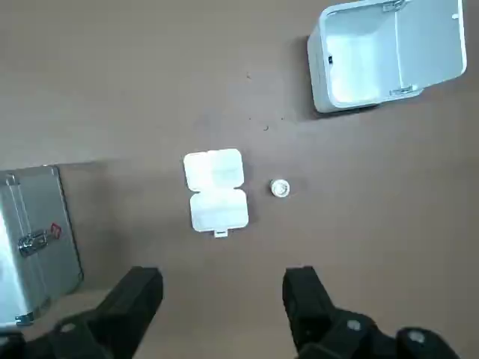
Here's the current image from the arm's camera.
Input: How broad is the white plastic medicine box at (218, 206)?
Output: 10 cm.
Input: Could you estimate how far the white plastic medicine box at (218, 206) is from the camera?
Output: 57 cm.
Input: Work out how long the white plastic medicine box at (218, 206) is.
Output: 16 cm.
